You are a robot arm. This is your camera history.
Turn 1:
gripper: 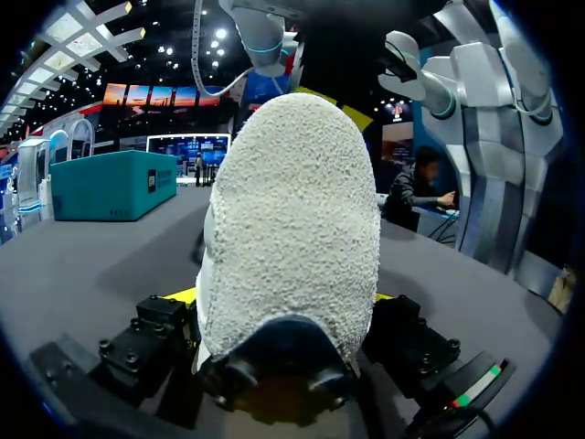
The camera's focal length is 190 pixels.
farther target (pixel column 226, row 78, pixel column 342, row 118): Pixel column 226, row 78
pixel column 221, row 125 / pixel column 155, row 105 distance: 233 cm
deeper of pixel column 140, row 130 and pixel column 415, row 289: Pixel column 140, row 130
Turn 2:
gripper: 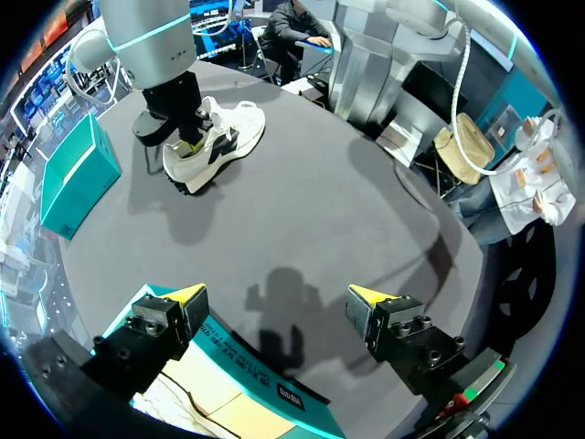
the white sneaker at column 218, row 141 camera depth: 36 cm
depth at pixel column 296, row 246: 37 cm
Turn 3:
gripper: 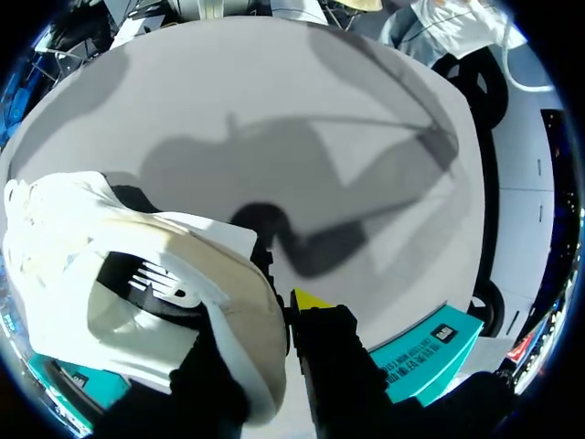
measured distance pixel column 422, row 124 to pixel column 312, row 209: 29 cm
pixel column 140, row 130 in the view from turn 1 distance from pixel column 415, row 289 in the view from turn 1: 670 cm
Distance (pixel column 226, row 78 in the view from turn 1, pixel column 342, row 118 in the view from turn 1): 598 cm
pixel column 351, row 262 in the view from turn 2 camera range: 37 cm
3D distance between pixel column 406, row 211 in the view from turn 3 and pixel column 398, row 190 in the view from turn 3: 4 cm
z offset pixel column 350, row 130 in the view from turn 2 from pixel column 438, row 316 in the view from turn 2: 19 cm
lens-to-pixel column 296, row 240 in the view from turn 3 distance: 23 cm
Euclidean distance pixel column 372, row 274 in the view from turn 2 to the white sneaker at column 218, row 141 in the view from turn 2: 42 cm
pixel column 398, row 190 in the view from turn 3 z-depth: 26 cm
